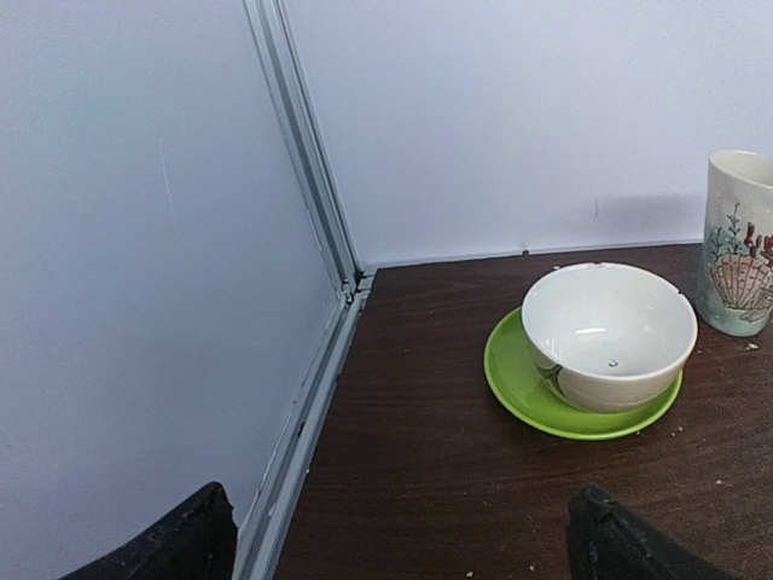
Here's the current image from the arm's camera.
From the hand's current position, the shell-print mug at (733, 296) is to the right.
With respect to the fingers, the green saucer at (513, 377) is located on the right.
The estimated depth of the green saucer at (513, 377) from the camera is 28.1 cm.
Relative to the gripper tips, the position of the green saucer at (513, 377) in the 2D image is higher.
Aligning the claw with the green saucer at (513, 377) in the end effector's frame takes 8.1 cm right and 7.8 cm down.
